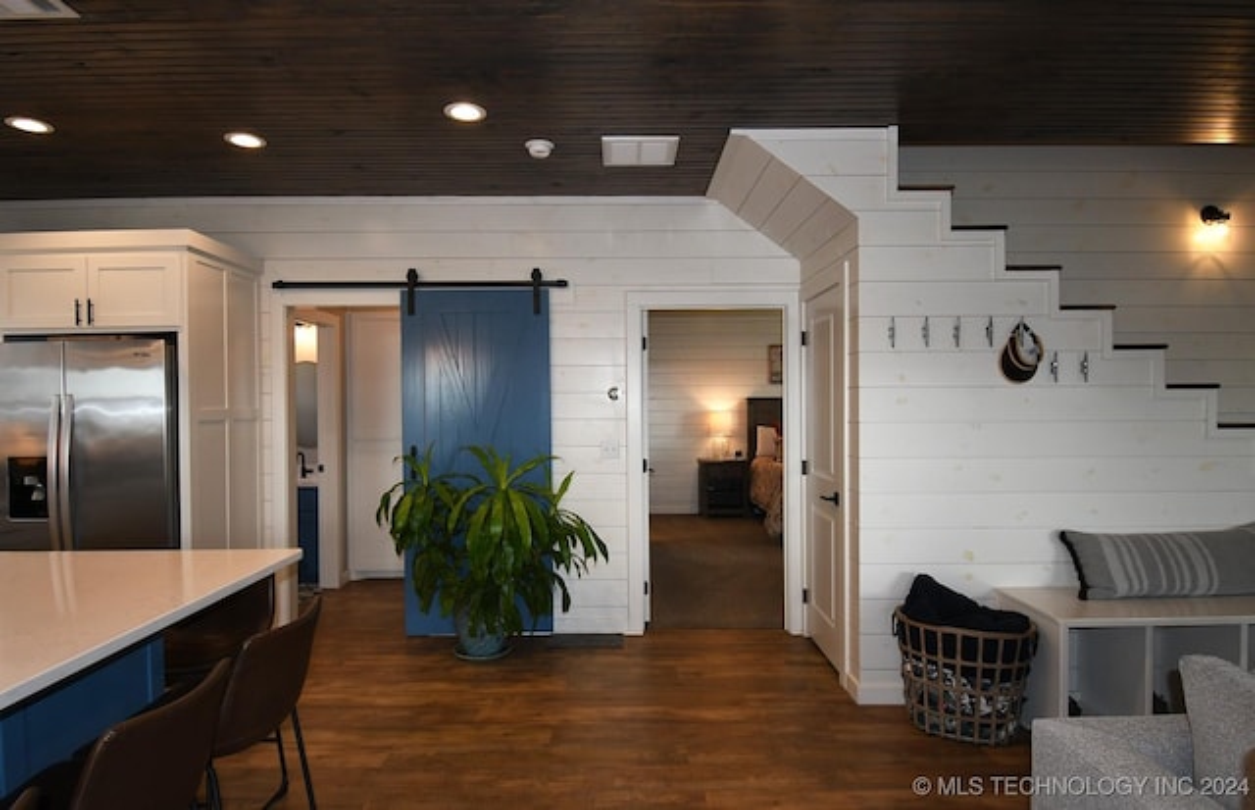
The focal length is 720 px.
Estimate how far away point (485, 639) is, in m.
3.838
